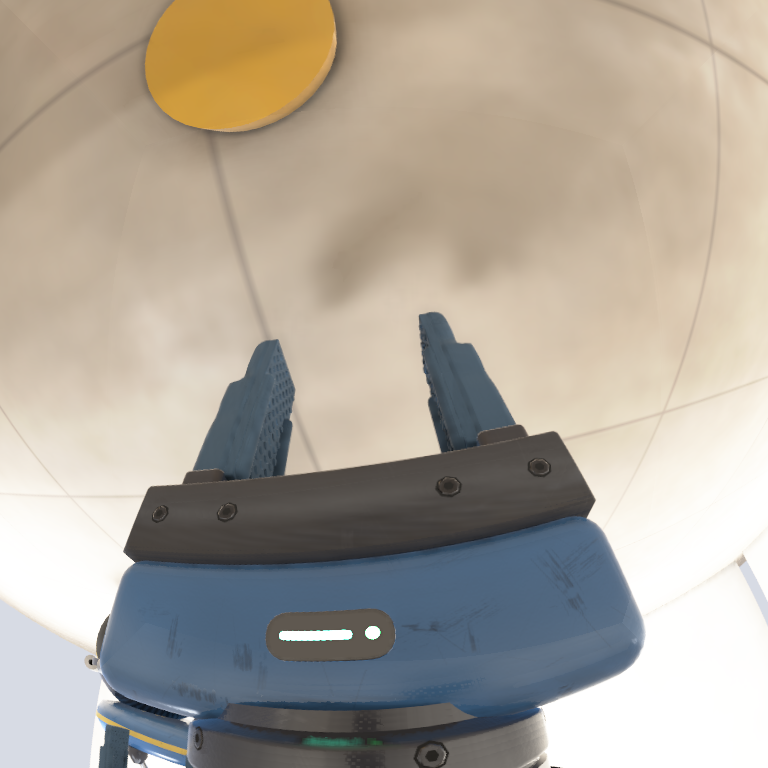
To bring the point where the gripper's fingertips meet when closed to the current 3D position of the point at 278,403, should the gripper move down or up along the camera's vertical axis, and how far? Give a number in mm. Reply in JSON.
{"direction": "down", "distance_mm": 21}

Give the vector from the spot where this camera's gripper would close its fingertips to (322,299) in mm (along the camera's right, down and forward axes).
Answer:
(-19, -32, 31)

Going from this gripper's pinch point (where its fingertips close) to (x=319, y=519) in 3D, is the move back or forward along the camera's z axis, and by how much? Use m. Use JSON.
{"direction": "back", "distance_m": 0.093}

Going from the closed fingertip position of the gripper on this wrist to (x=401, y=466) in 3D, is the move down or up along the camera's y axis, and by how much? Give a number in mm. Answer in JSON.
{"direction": "down", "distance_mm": 29}

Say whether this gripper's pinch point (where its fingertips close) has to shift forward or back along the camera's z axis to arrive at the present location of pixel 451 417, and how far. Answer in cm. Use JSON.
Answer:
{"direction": "back", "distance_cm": 6.1}

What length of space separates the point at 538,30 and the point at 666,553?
0.911 meters

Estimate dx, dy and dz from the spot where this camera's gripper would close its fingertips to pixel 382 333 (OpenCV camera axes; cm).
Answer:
(1.3, -1.5, 4.6)

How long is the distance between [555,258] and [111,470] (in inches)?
15.34

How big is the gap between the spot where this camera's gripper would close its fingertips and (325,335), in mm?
50

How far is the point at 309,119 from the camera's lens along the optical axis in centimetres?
12.8

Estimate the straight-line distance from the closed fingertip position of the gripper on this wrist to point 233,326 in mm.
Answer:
83

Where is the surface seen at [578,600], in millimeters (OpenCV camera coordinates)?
(28, 31, 39)

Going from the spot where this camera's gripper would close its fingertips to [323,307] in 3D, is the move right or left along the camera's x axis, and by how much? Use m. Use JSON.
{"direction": "left", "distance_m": 0.019}

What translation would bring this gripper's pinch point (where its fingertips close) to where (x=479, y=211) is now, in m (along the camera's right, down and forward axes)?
(0.062, -0.075, 0.008)

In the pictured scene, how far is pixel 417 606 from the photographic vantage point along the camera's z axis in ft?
0.142

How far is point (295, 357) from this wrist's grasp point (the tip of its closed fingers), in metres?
0.063

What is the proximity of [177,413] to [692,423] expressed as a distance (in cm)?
48.8

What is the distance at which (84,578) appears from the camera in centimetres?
43.5

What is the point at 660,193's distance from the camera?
0.149 m

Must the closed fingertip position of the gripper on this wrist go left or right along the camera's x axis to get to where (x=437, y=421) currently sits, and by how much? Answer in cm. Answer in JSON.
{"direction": "right", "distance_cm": 3.2}
